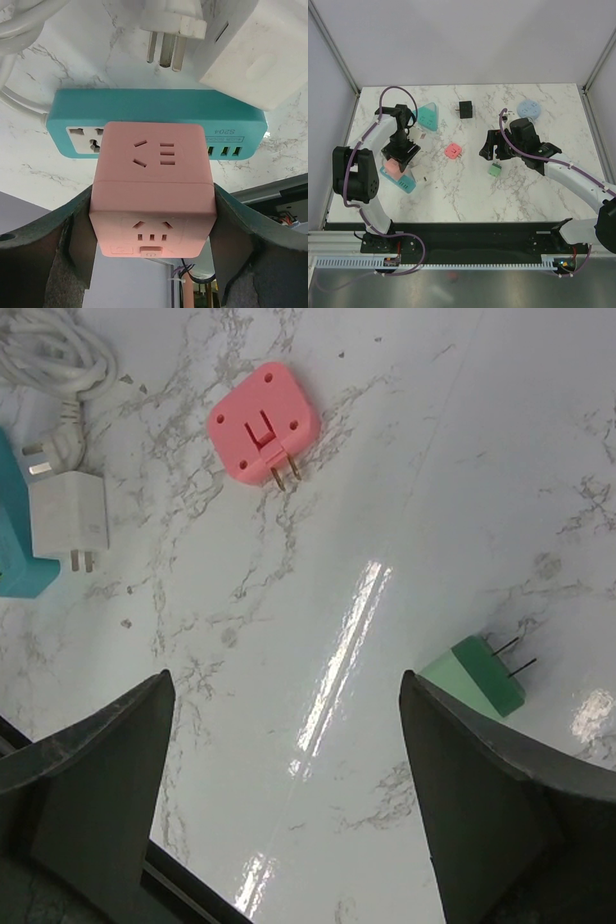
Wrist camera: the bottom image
### Camera-wise, the small green plug at (x=477, y=675) or the pink square plug at (x=262, y=424), which is closer?
the small green plug

### What's the minimum gripper opening that fits around the pink square plug at (x=262, y=424) in centimetres?
6.5 centimeters

